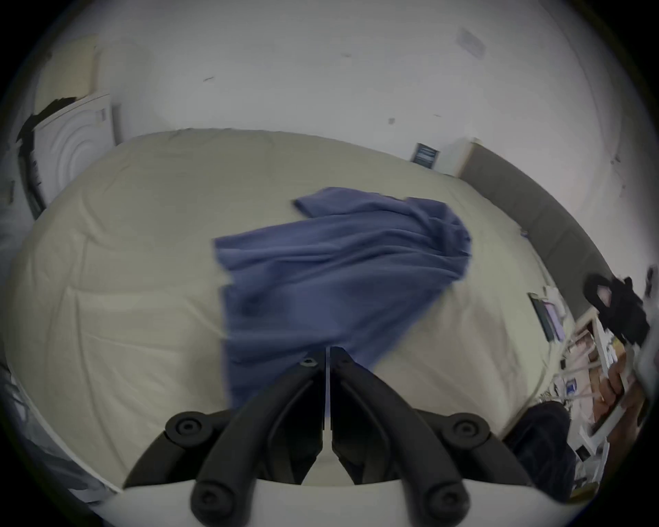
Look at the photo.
<question>From where this photo was taken, how far away is pixel 177,245? Round it.</question>
<answer>About 0.20 m from the camera.</answer>
<question>From where this photo was taken, how far away is pixel 465,322? Round it.</question>
<answer>About 0.23 m from the camera.</answer>
<question>From where this photo was taken, how far away is pixel 326,157? Round it.</question>
<answer>About 0.50 m from the camera.</answer>
<question>From where this photo was taken, how far away is pixel 272,327? Round it.</question>
<answer>About 0.17 m from the camera.</answer>
<question>From where this photo was taken, how far away is pixel 219,372? Round it.</question>
<answer>About 0.13 m from the camera.</answer>
<question>From where this photo was taken, how far away is pixel 476,300? Round it.</question>
<answer>About 0.26 m from the camera.</answer>
